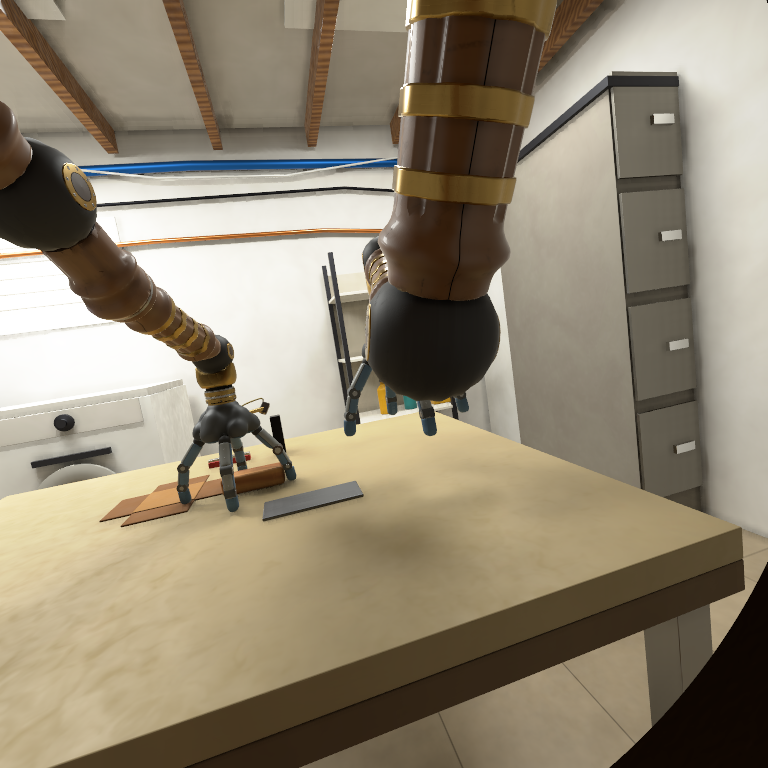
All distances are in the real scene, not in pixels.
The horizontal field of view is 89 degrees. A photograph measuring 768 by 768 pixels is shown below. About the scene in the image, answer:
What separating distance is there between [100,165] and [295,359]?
1668mm

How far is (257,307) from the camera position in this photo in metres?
2.758

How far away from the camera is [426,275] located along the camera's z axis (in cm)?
25.6

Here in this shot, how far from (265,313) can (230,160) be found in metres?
1.014

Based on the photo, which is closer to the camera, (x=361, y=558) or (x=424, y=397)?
(x=424, y=397)

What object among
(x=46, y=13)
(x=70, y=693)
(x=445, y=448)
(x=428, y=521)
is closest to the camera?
(x=70, y=693)

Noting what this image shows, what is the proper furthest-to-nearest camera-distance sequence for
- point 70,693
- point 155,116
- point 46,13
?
point 155,116 > point 46,13 > point 70,693

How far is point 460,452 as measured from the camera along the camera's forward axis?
88.3 centimetres

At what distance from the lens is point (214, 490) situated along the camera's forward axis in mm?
869

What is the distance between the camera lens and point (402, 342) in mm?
273

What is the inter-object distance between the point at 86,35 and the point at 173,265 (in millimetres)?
1151

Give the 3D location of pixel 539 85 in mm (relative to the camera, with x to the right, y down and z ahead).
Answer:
(972, -1866, 2451)

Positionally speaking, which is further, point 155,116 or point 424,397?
point 155,116

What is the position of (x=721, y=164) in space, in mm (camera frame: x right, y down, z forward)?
(1362, -886, 1582)

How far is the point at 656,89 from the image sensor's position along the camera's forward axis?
5.451ft

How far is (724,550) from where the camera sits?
0.451 m

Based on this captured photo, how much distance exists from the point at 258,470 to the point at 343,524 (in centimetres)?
30.9

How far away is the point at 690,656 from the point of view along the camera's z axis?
1.585ft

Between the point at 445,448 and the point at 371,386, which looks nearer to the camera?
the point at 445,448

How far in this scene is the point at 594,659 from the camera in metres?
1.218

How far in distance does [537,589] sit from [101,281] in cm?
60.9

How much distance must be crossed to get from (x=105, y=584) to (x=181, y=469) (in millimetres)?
271

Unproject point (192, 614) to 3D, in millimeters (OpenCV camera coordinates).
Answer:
(-220, 265, 451)
